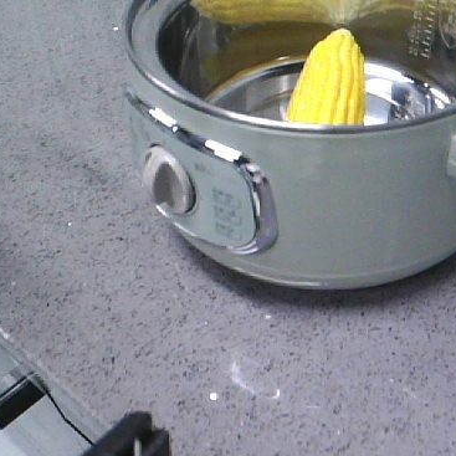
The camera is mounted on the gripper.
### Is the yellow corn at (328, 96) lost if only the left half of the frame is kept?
yes

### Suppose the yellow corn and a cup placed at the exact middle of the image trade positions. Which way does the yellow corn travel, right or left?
left

